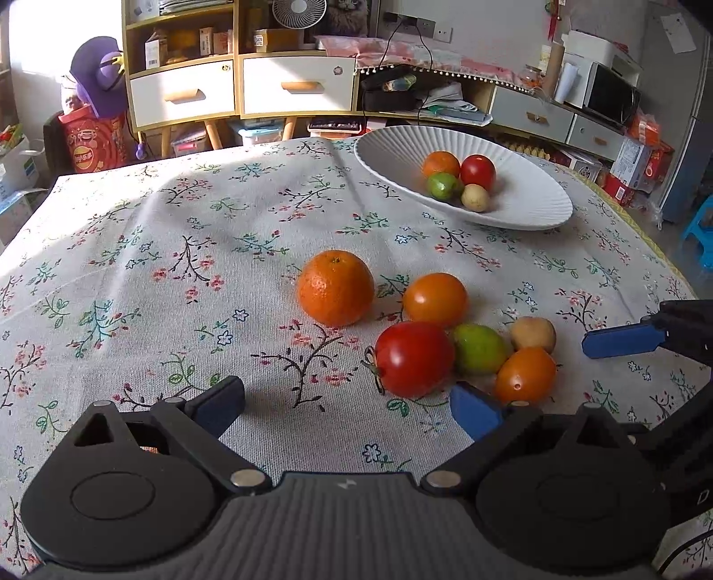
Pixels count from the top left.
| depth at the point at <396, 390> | 146 millimetres |
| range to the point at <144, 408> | 139 millimetres |
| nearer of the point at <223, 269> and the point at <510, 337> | The point at <510, 337> |
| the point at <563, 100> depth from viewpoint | 1030 millimetres |
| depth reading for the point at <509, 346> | 177 millimetres |
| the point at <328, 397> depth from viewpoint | 154 millimetres |
